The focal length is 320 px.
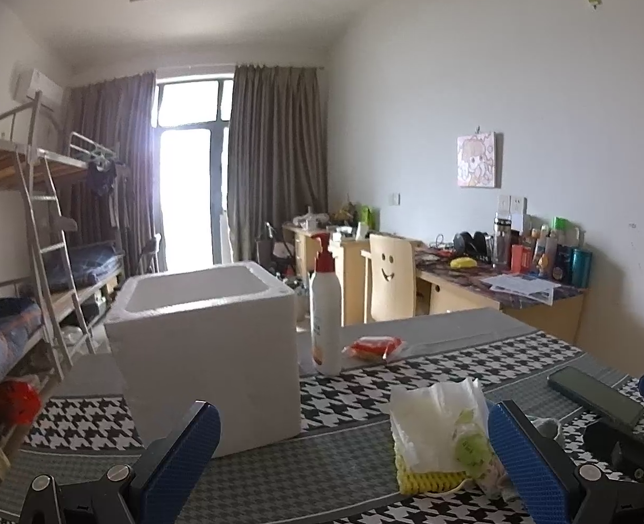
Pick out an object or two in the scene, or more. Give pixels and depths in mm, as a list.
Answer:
- white pump bottle [326, 316]: 428 mm
- cluttered desk [465, 278]: 1027 mm
- red packet [375, 348]: 482 mm
- white foam box [204, 342]: 253 mm

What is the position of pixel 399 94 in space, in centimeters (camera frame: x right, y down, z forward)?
(55.9, -132.6, 224.0)

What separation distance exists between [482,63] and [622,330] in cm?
150.0

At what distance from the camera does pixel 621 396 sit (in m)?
0.285

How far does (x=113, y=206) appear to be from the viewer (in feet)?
9.474

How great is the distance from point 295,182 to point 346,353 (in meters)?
3.553

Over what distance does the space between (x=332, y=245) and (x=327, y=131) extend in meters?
2.297

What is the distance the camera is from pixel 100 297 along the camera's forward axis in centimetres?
264.4

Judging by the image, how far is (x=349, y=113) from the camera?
314.1cm

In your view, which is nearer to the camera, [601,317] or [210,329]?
[210,329]

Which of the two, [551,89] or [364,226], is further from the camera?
[364,226]

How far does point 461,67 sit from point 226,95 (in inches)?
118.31

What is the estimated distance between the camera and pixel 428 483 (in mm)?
223

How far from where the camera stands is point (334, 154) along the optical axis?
11.905ft

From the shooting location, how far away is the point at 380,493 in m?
0.228

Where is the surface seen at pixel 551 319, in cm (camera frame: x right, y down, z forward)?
(77.1, 17.1, 88.6)

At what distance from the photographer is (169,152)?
3494 mm

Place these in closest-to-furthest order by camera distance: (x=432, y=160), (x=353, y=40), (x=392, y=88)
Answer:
(x=432, y=160) → (x=392, y=88) → (x=353, y=40)
